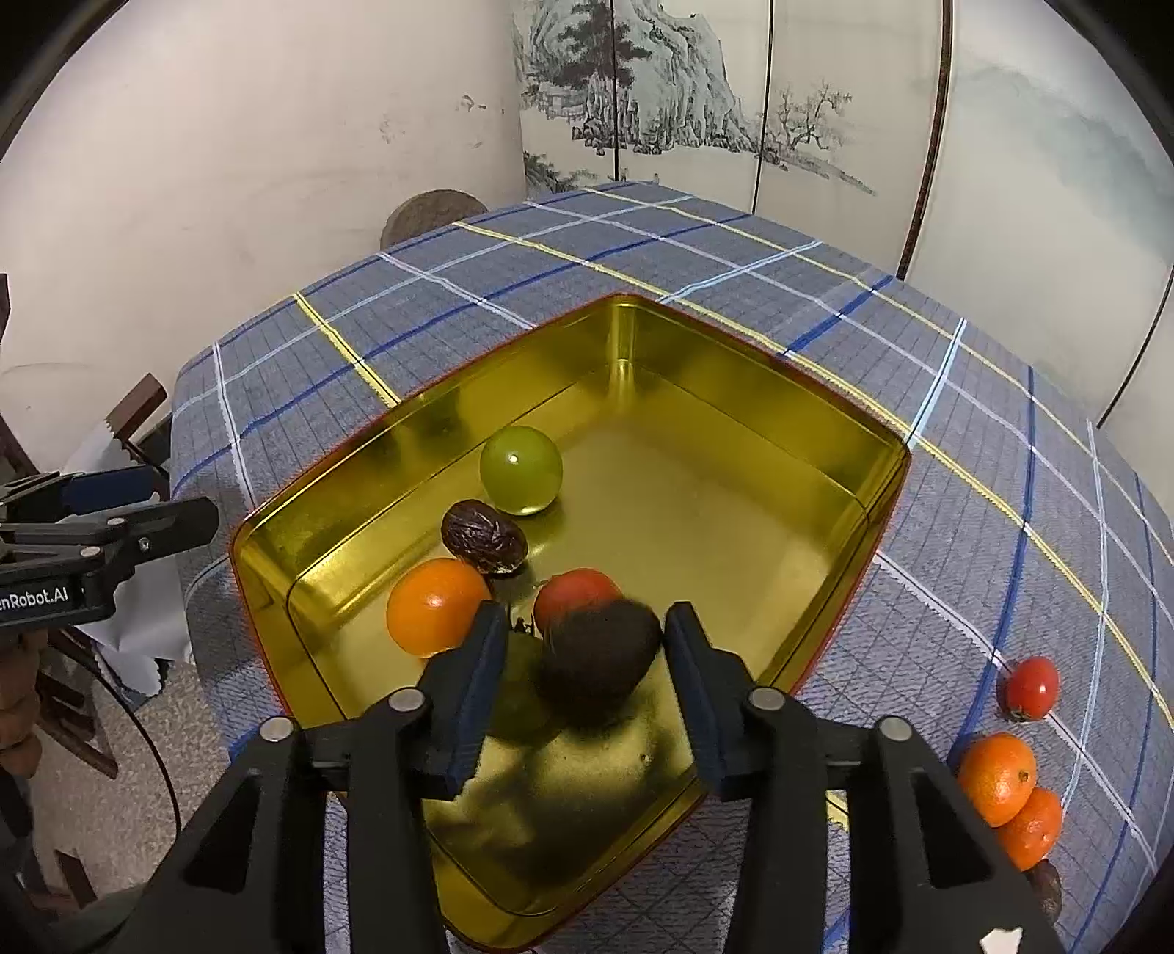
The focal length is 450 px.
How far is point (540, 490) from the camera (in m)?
0.182
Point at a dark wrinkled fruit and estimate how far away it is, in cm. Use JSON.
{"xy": [596, 654], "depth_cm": 10.5}
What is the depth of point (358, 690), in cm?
14.9
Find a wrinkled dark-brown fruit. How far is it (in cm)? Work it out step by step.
Position in the image: (478, 534)
Opposite edges: (446, 513), (522, 563)
Span in pixels = sqrt((522 - 446)^2 + (563 - 513)^2) = 91 px
Physical span ≈ 3.4 cm
Depth = focal length * physical span / span in pixels = 450 * 3.4 / 91 = 16.8 cm
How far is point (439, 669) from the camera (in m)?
0.086
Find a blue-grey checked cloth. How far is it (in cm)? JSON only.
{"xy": [927, 634], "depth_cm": 15.3}
